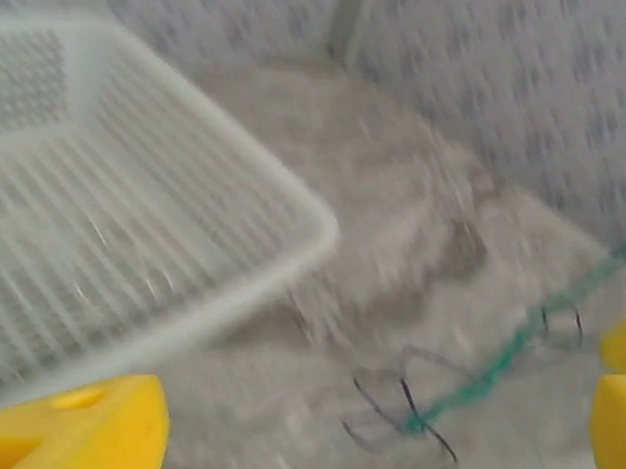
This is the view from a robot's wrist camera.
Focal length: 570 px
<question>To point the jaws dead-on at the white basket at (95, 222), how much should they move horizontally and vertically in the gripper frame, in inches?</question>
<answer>left by 9.1 in and down by 6.0 in</answer>
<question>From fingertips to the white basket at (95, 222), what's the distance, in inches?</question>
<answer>approximately 17.3 in</answer>
